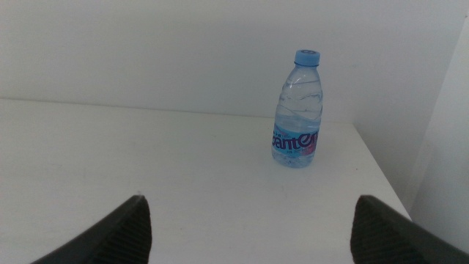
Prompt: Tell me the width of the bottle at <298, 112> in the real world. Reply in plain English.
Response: I'd estimate 6.0cm.

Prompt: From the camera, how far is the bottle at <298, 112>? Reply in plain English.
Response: Around 44.8cm.

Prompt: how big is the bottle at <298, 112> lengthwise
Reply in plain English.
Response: Somewhere around 16.7cm.

